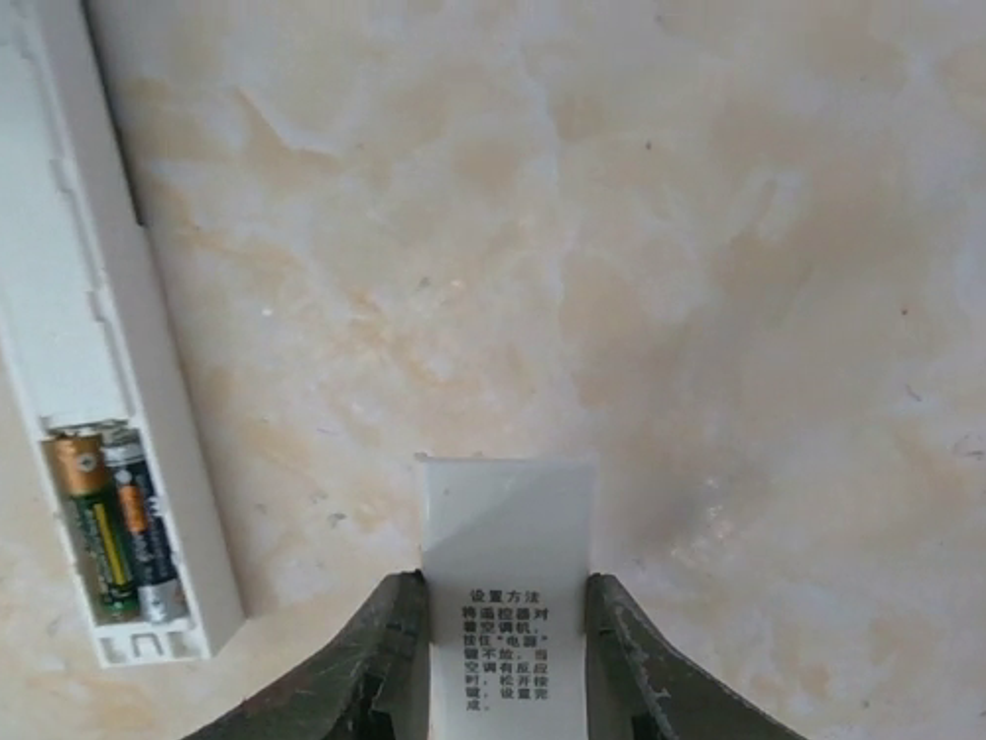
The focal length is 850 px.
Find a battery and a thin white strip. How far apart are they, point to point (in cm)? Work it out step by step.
Battery: pixel (73, 451), depth ≈ 18.9 cm
Thin white strip: pixel (508, 506), depth ≈ 14.2 cm
Difference in the image plane ≈ 9.9 cm
Depth difference = 18.9 - 14.2 = 4.7 cm
Straight-line distance = √(difference in the image plane² + depth difference²) = √(9.9² + 4.7²) = 11.0 cm
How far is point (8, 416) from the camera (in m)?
0.212
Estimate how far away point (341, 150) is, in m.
0.186
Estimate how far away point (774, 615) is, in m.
0.205
